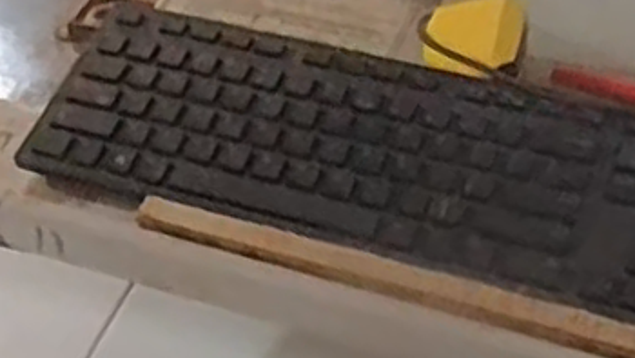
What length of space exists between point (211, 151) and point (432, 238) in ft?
0.42

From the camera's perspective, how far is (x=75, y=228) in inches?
21.59

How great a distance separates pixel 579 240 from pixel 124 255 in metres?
0.22

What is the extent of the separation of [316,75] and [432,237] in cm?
12.2

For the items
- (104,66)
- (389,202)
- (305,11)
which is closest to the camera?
(389,202)

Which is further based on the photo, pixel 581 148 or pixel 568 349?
pixel 581 148

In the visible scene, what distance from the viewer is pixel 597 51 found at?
62.5 cm

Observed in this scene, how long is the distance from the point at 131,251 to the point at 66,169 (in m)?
0.06

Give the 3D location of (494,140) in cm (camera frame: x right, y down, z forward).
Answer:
(9.0, -1.9, 55.1)

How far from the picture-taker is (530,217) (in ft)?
1.71

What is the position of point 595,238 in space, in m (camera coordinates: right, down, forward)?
(0.132, 0.029, 0.511)

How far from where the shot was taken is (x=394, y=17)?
65.1 centimetres

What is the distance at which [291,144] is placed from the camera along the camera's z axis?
1.833 feet

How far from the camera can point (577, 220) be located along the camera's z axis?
51.9cm

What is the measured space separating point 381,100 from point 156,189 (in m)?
0.13

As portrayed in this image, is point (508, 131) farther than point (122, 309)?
No

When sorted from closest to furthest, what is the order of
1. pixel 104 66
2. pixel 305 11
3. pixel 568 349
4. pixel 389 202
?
pixel 568 349 < pixel 389 202 < pixel 104 66 < pixel 305 11

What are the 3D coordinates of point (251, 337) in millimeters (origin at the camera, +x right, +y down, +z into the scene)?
(-38, 90, 607)

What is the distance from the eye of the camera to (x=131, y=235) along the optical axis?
0.54 metres

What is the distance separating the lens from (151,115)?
1.904 feet

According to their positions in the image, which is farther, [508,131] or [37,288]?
[37,288]

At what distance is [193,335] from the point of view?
61.6cm

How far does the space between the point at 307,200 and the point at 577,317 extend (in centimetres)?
14.3
